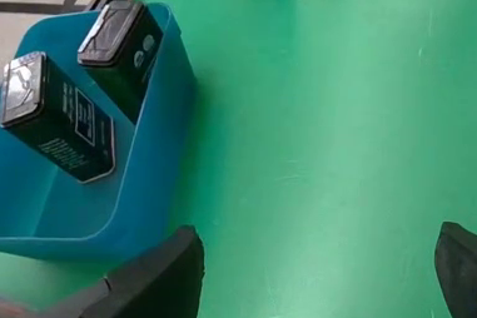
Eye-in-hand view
Q1. How far should the jaws open to grab the dark tin @ (x=50, y=115)?
A1. 0.055 m

Q2. Calculate the distance from the dark tin @ (x=50, y=115) to the dark lid @ (x=100, y=46).
A2. 0.055 m

